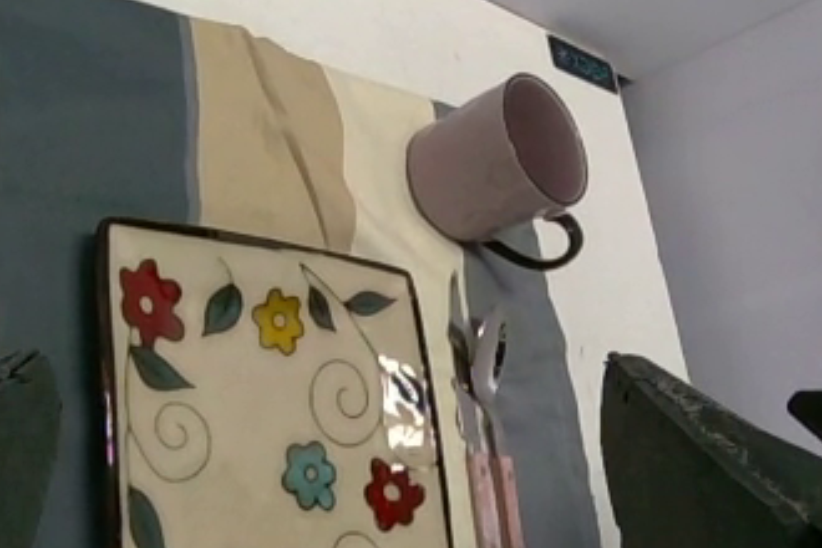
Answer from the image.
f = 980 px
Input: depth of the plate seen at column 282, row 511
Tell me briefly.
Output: 0.476m.
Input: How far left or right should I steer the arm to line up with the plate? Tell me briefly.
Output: 0.033m to the left, approximately.
